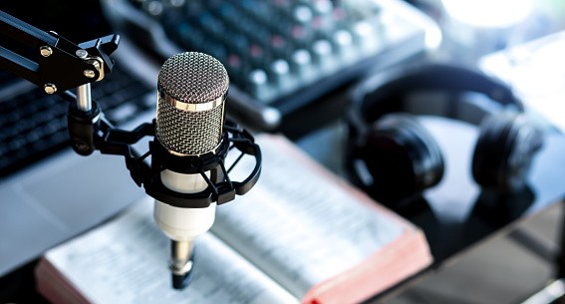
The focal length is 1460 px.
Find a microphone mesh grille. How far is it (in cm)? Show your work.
Location: (190, 91)
Opposite edges: (186, 154), (195, 53)
Size in pixels = sqrt((195 - 186)^2 + (154 - 53)^2) = 101 px
Actual size: about 6.8 cm
Depth = focal length * actual size / size in pixels = 1460 * 6.8 / 101 = 98.3 cm
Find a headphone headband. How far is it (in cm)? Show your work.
Location: (429, 80)
Opposite edges: (352, 96), (511, 90)
Size in pixels = sqrt((511 - 352)^2 + (96 - 90)^2) = 159 px
Actual size: about 15.3 cm
Depth = focal length * actual size / size in pixels = 1460 * 15.3 / 159 = 140.5 cm
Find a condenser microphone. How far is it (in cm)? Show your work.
Location: (189, 150)
Opposite edges: (179, 287), (193, 52)
Size in pixels = sqrt((193 - 179)^2 + (287 - 52)^2) = 235 px
Actual size: about 16.0 cm
Depth = focal length * actual size / size in pixels = 1460 * 16.0 / 235 = 99.4 cm
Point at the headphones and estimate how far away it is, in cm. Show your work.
Location: (416, 150)
Opposite edges: (350, 134), (539, 130)
Size in pixels = sqrt((539 - 350)^2 + (134 - 130)^2) = 189 px
Actual size: about 17.1 cm
Depth = focal length * actual size / size in pixels = 1460 * 17.1 / 189 = 132.1 cm
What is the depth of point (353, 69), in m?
1.474
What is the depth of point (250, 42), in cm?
145.7
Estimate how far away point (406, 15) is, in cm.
154.1
